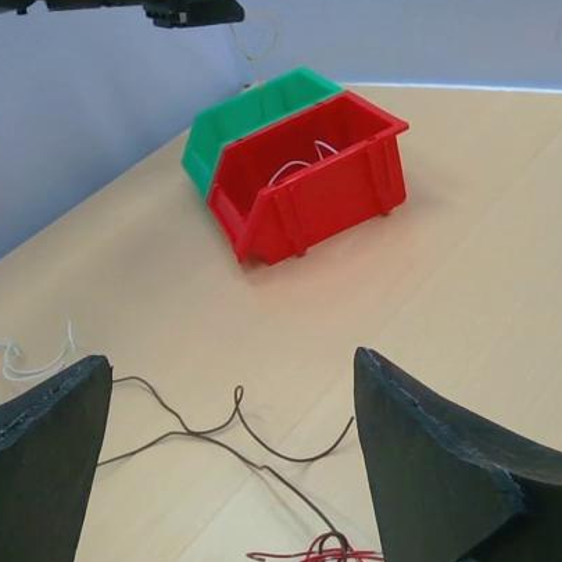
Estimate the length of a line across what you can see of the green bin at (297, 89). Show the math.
Physical size ≈ 18.0 cm
Edge pixels: (185, 168), (309, 70)
Apparent size = √((309 − 185)² + (168 − 70)²) = 158 px
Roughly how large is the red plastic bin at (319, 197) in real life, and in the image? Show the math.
Physical size ≈ 17.9 cm
Edge pixels: (218, 222), (395, 137)
Apparent size = √((395 − 218)² + (222 − 137)²) = 196 px
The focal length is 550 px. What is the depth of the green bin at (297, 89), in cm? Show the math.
Distance from the camera = focal length × physical size ÷ apparent size = 550 × 18.0 ÷ 158 = 62.7 cm
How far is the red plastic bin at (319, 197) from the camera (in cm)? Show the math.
Distance from the camera = focal length × physical size ÷ apparent size = 550 × 17.9 ÷ 196 = 50.2 cm
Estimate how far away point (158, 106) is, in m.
0.844
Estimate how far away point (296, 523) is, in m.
0.310
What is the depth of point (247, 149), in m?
0.543
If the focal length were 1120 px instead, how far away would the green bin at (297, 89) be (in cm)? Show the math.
Distance from the camera = focal length × physical size ÷ apparent size = 1120 × 18.0 ÷ 158 = 127.6 cm
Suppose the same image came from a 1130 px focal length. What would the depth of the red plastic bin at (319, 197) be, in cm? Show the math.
Distance from the camera = focal length × physical size ÷ apparent size = 1130 × 17.9 ÷ 196 = 103.2 cm
